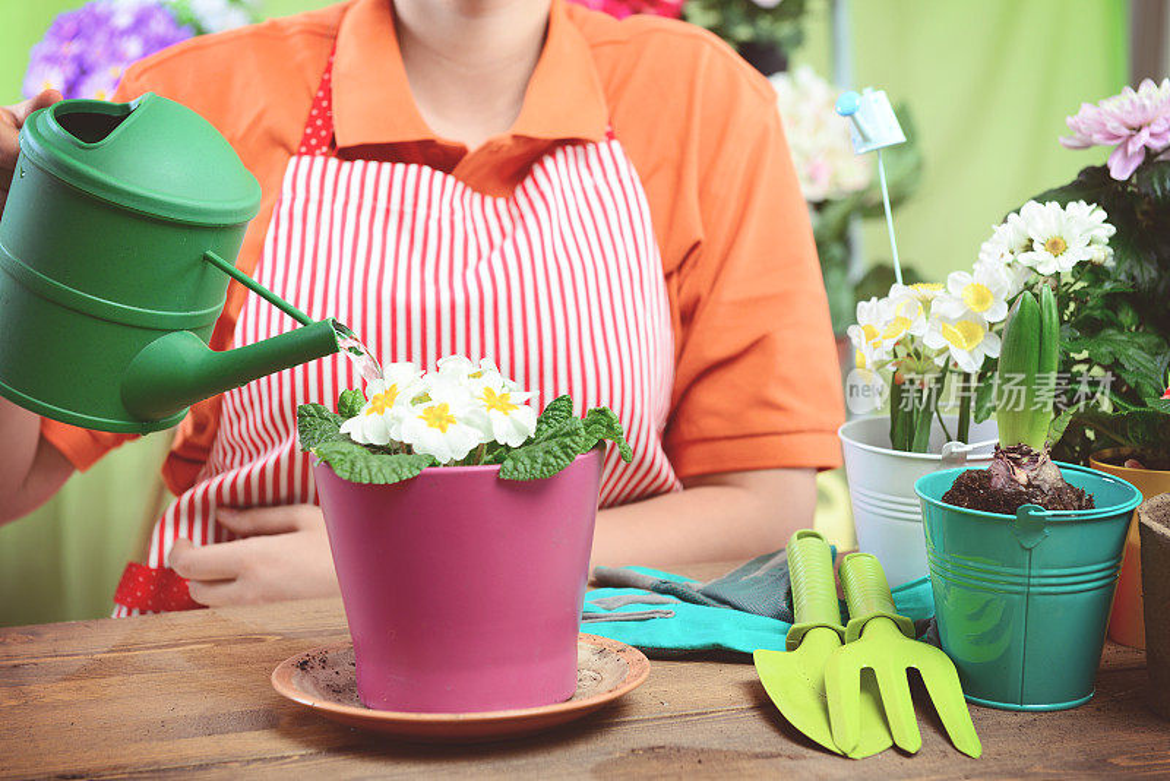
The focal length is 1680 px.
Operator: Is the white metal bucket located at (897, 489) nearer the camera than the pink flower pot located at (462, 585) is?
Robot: No
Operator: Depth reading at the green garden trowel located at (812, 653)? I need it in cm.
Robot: About 85.9 cm
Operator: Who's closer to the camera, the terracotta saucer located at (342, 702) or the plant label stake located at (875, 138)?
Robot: The terracotta saucer
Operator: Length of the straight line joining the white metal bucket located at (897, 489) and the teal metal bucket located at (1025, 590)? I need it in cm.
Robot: About 16.2 cm
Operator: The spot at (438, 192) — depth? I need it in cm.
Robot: About 126.2 cm
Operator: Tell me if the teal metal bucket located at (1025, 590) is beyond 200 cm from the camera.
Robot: No
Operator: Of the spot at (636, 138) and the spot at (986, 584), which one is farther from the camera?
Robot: The spot at (636, 138)
